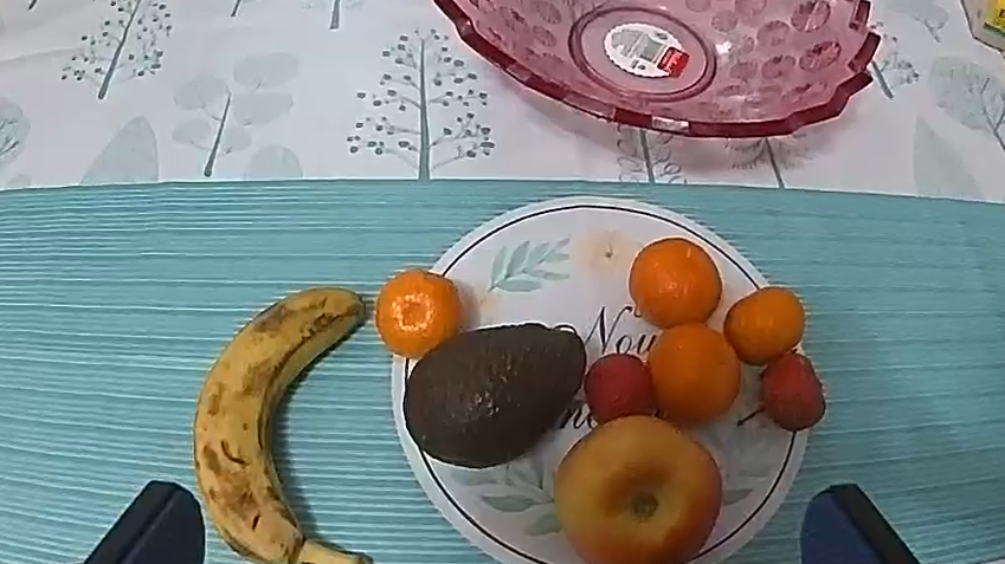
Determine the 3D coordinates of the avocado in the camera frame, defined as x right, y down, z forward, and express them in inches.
(-0.1, 1.7, 11.3)

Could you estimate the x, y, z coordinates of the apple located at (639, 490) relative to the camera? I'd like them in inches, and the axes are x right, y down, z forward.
(2.2, 3.0, 10.4)

